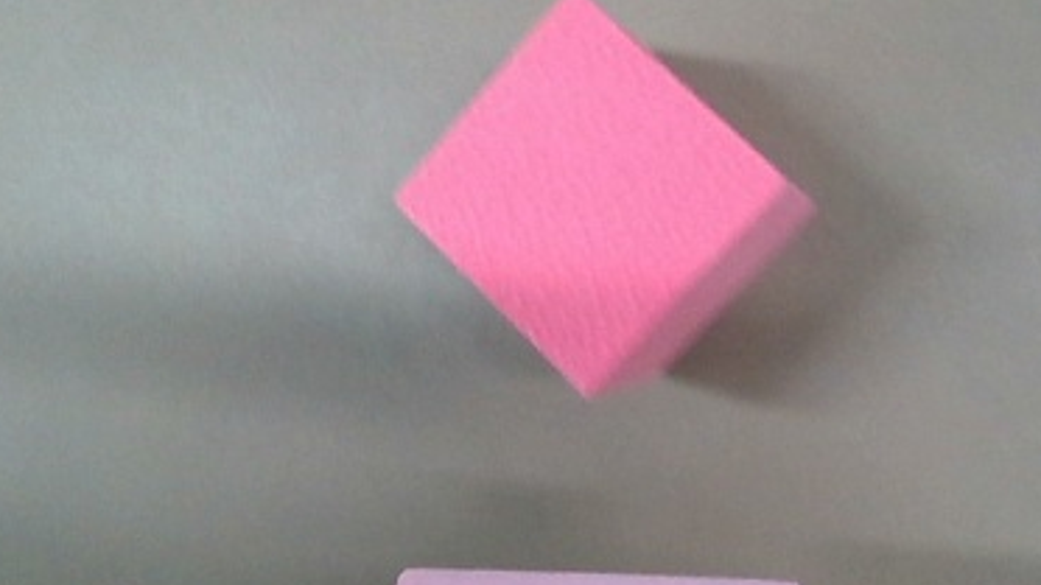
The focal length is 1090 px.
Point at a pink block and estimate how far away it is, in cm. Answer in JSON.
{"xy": [591, 194], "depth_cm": 21.6}
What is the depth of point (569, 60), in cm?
21.7
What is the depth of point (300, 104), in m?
0.299
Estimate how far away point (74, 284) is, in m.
0.321
